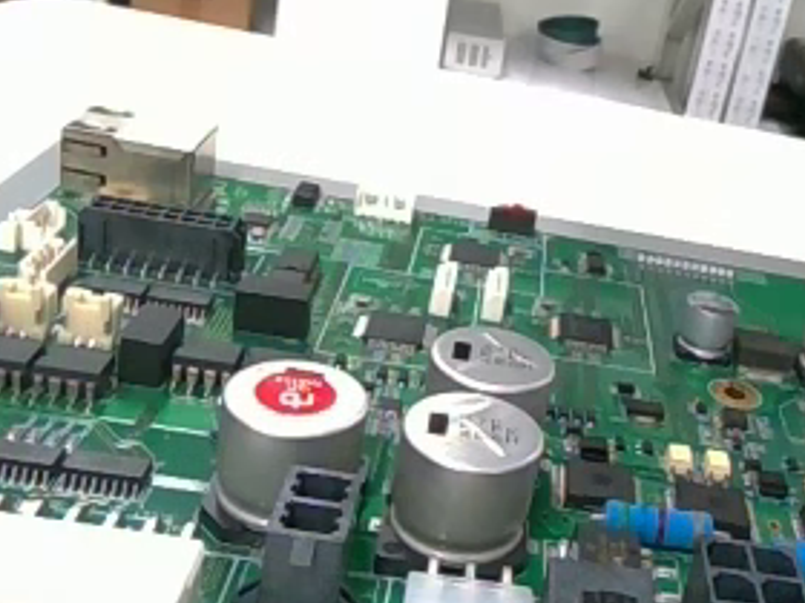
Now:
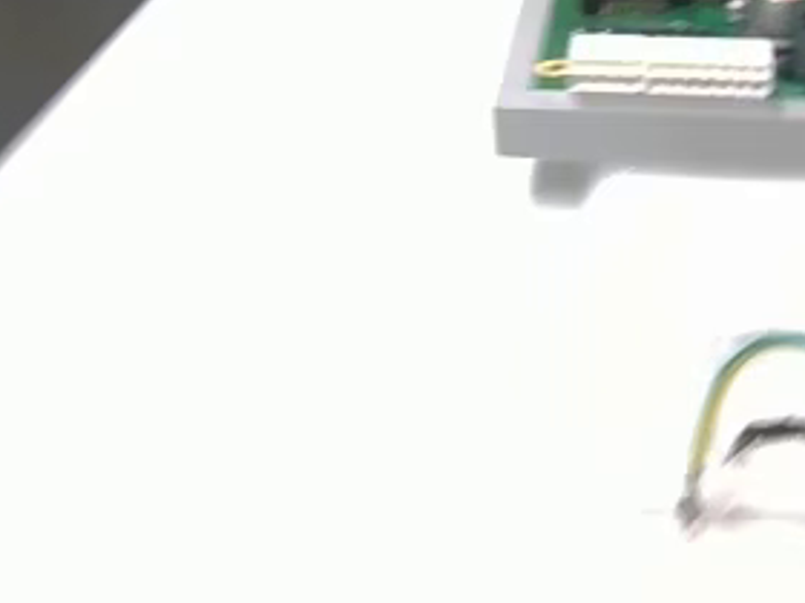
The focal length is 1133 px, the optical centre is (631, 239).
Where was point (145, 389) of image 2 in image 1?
out of view
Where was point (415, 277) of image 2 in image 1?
out of view
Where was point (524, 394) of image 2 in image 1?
out of view
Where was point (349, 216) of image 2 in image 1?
out of view
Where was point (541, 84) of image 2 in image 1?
out of view
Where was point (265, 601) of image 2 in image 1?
out of view
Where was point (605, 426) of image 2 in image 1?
out of view
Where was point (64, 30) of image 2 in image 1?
out of view
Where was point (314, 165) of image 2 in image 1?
out of view
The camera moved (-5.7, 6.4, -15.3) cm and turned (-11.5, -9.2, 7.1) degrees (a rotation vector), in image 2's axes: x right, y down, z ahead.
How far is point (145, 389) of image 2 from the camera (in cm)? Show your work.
Same point in image 1: out of view, so can't triangulate
Depth ≈ 40.7 cm
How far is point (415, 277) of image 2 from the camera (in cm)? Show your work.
Same point in image 1: out of view, so can't triangulate
Depth ≈ 46.7 cm
